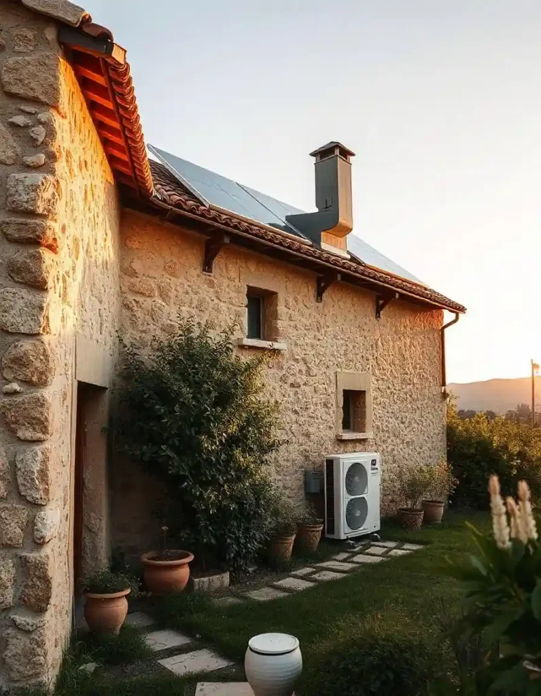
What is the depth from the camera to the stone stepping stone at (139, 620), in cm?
468.8
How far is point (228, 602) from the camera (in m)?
5.125
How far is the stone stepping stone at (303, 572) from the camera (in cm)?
629.7
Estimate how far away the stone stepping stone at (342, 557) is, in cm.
700.8
